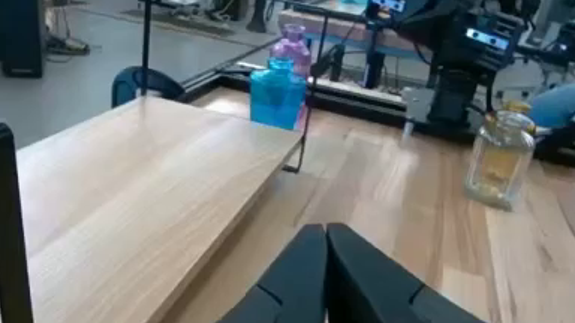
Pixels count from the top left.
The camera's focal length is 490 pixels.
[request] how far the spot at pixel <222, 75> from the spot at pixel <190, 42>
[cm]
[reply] 389.4 centimetres.
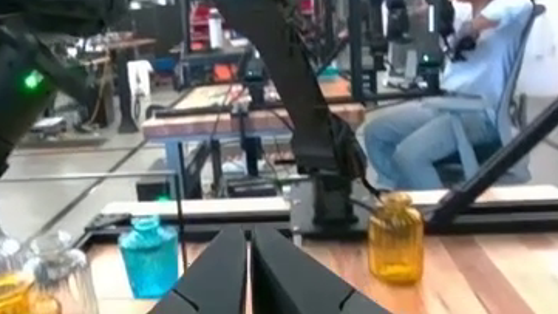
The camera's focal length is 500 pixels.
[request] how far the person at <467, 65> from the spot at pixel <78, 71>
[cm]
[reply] 191.6 centimetres.
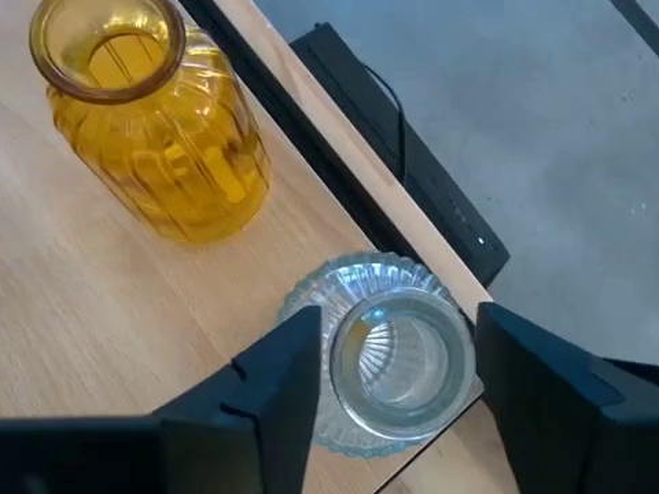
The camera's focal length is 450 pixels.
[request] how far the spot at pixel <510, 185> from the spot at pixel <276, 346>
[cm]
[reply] 120.6 centimetres.
